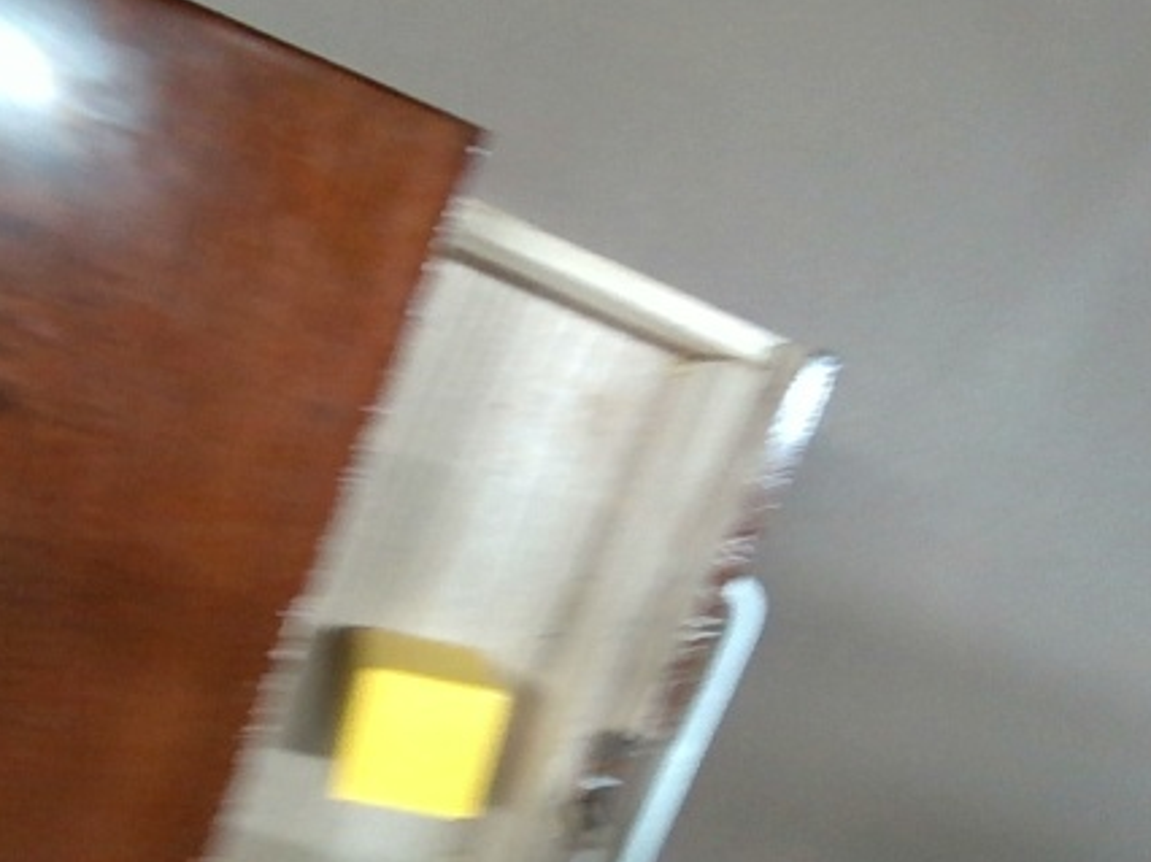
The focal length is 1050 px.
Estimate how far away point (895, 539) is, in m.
0.55
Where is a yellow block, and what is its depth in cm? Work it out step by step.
Position in the image: (422, 722)
Endpoints: (405, 808), (436, 640)
Apparent size = sqrt((436 - 405)^2 + (808 - 640)^2) = 171 px
True size ≈ 6.4 cm
Depth = focal length * true size / apparent size = 1050 * 6.4 / 171 = 39.3 cm
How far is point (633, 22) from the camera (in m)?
0.48
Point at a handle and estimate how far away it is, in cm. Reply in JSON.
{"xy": [652, 825], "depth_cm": 39.7}
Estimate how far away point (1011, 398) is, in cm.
54.4
